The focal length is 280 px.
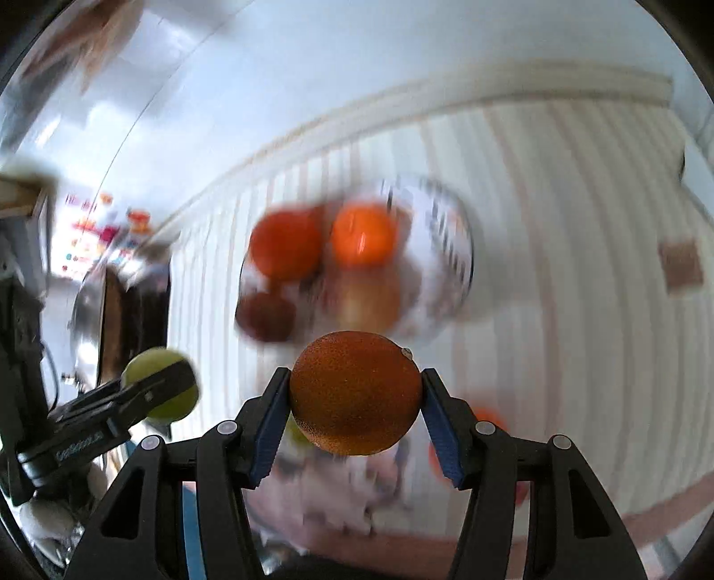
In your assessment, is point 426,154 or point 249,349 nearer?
point 426,154

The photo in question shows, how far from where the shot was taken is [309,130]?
0.995ft

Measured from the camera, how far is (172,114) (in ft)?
0.743

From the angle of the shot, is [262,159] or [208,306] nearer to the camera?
[262,159]

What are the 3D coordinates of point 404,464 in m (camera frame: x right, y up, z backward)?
(0.048, -0.155, -0.230)

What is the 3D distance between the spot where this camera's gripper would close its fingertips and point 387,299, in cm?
8.1

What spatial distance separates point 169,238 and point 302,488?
1.919 ft

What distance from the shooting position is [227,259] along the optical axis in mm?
404

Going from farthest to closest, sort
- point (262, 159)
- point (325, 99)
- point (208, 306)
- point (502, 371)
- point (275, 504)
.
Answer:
1. point (208, 306)
2. point (262, 159)
3. point (275, 504)
4. point (325, 99)
5. point (502, 371)

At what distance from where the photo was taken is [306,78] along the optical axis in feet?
0.741

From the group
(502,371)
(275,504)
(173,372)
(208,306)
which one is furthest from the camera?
(208,306)

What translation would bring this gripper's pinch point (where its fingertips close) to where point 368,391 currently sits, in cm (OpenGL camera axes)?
(0.4, 0.8, 4.3)

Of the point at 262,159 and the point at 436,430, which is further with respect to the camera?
the point at 262,159

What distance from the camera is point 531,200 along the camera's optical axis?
20.8 centimetres

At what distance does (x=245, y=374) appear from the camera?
347 millimetres

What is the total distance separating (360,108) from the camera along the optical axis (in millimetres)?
270

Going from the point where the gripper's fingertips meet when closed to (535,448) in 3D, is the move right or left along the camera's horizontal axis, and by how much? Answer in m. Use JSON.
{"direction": "right", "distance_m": 0.054}

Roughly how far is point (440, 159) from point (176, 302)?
53.0 centimetres

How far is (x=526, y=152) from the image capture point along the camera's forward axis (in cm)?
21.2

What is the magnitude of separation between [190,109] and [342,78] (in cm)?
18.8

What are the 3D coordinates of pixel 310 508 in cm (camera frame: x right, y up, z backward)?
(-5.4, -25.3, -26.8)

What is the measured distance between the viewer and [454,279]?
223 mm

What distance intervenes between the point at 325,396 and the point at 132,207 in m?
0.579

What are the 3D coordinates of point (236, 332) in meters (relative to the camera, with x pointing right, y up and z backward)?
(-0.168, -0.042, -0.367)

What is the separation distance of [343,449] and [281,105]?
34.9 centimetres

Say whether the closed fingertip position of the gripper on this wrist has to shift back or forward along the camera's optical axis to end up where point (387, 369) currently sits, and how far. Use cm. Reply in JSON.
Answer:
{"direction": "back", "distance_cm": 3.8}

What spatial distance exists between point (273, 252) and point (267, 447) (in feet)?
0.651
